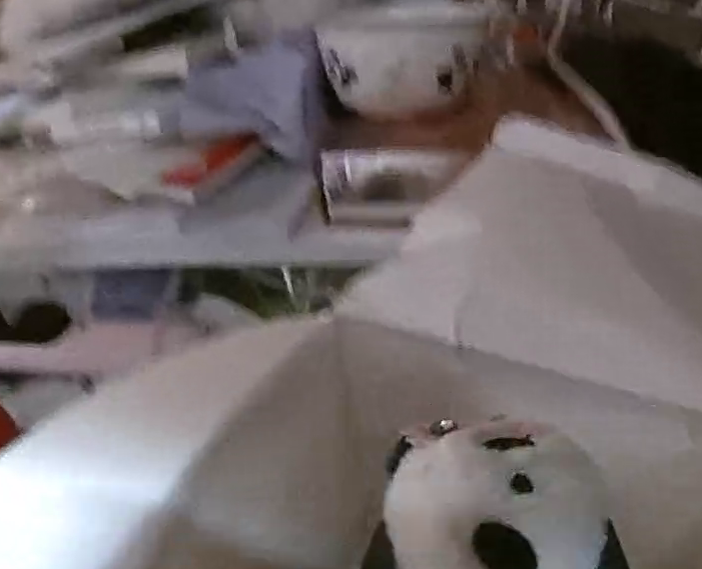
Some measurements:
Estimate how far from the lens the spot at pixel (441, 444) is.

116 mm.

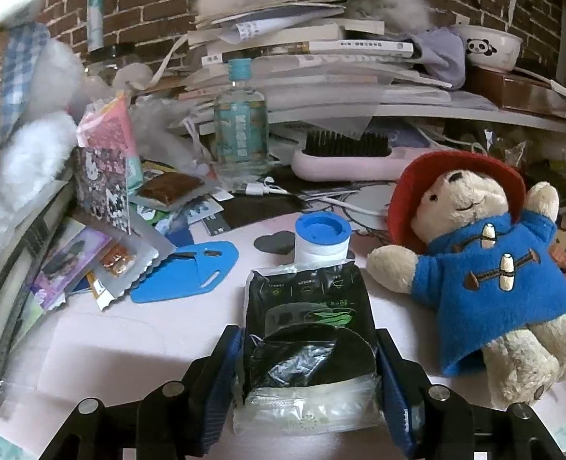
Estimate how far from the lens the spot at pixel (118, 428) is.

59 mm.

